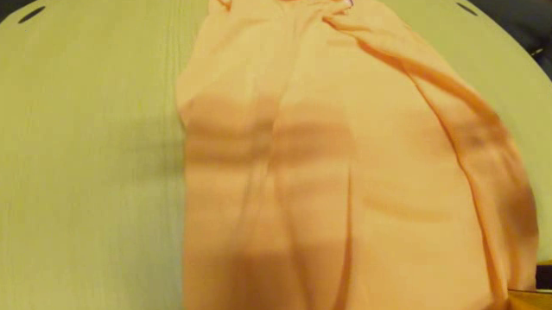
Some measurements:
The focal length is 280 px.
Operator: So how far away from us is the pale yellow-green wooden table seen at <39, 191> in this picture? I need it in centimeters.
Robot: 13.4
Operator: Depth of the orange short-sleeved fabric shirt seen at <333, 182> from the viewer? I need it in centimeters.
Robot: 15.7
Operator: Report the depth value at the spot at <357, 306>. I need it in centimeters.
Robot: 12.5
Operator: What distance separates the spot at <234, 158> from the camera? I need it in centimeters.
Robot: 15.7
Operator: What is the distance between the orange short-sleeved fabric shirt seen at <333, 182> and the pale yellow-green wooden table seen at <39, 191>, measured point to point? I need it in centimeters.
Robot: 19.1
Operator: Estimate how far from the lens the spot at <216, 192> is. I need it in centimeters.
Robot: 14.7
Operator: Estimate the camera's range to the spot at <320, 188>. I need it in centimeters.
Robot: 15.4
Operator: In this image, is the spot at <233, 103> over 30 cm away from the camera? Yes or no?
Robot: No
